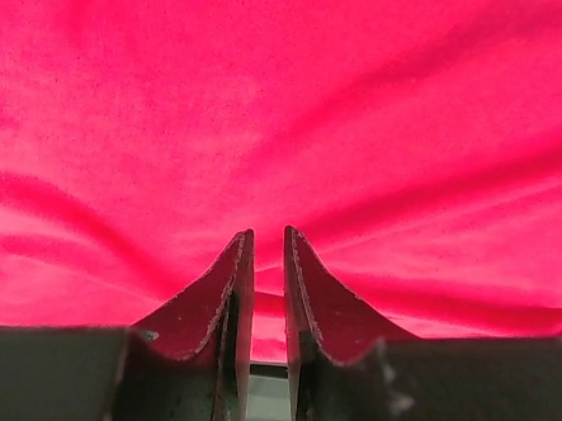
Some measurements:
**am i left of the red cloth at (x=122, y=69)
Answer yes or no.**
no

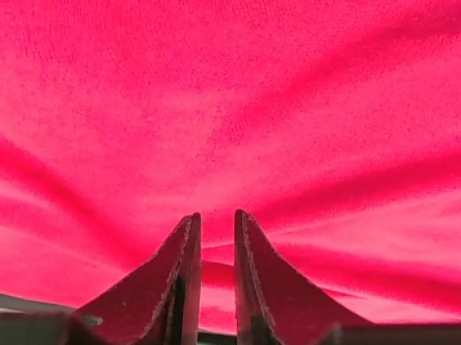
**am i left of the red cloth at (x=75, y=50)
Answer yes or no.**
no

